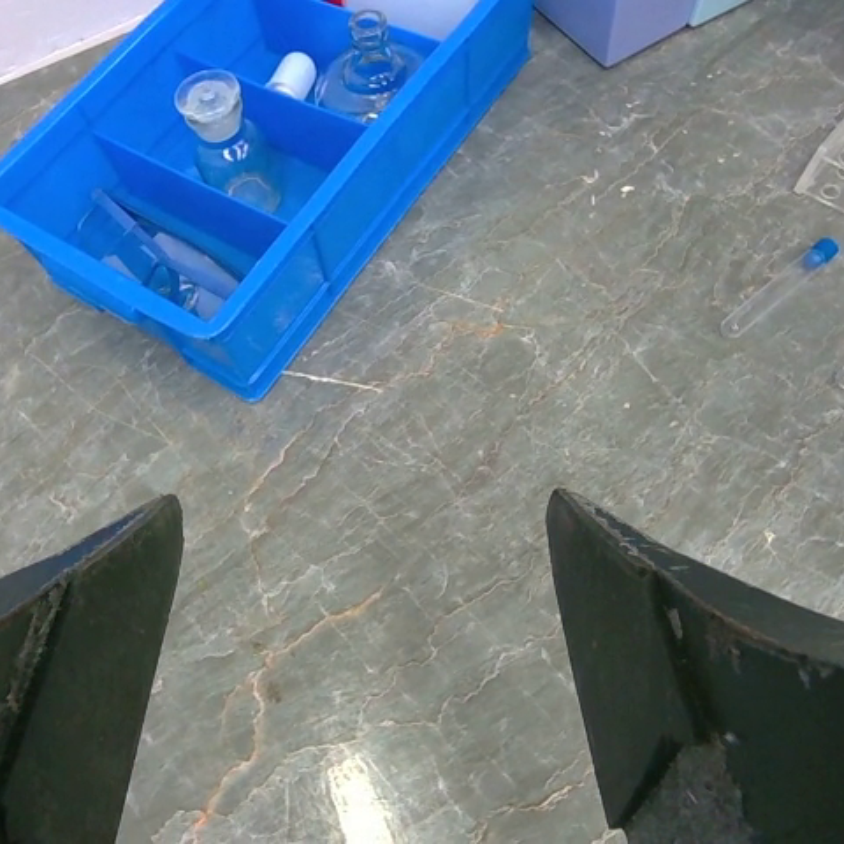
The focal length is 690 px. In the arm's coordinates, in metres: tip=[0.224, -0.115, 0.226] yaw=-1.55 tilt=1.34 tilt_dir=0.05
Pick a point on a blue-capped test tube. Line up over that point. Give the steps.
Blue-capped test tube: pixel (781, 285)
Where the gripper would land: (429, 653)
Gap right in the picture ≈ 0.215 m
Gap up in the picture ≈ 0.200 m
Picture right, in the arm's axes = (cos(yaw), sin(yaw)) = (cos(-1.55), sin(-1.55)) = (0.021, -1.000)
Picture up, in the arm's axes = (-sin(yaw), cos(yaw)) = (1.000, 0.021)
Move = gap right × picture right + gap up × picture up = 0.215 × (0.021, -1.000) + 0.200 × (1.000, 0.021) = (0.205, -0.211) m
New position = tip + move = (0.224, -0.115) + (0.205, -0.211) = (0.429, -0.326) m
Distance to move = √(0.205² + (-0.211)²) = 0.294 m
Lined up before moving (within 0.02 m)? 0.294 ≥ 0.02, so no
